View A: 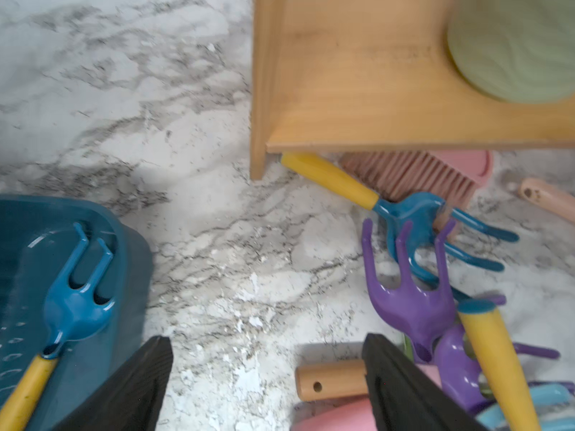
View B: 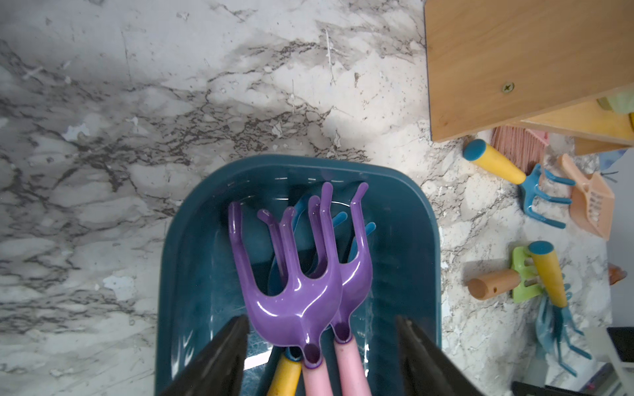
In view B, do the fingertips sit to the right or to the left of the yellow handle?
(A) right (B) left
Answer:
(B)
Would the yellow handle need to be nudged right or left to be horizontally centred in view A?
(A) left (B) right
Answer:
(B)
